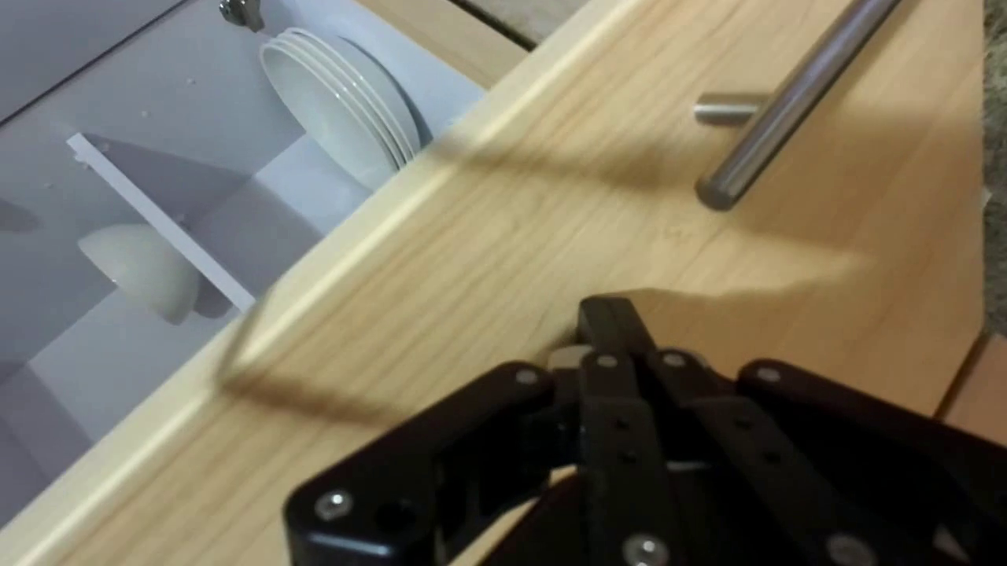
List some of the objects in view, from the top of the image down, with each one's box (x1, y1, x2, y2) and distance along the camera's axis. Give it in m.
- white bowl: [287, 28, 422, 155], 0.627 m
- white bowl: [273, 34, 408, 169], 0.608 m
- white bowl: [260, 40, 397, 190], 0.700 m

